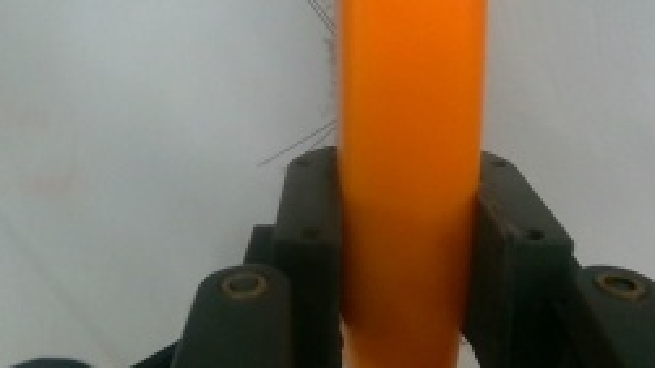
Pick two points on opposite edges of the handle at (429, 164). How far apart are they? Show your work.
Physical size ≈ 2.1 cm
Edge pixels: (340, 164), (478, 164)
Size in the image = 478 - 340 = 138 px
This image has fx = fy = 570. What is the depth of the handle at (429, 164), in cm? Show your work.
Distance = focal length · physical size / size in the image = 570 · 2.1 / 138 = 8.7 cm
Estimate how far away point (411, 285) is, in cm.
9.0
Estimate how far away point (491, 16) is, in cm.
16.7
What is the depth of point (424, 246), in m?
0.088
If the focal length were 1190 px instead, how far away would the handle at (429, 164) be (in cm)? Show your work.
Distance = focal length · physical size / size in the image = 1190 · 2.1 / 138 = 18.1 cm
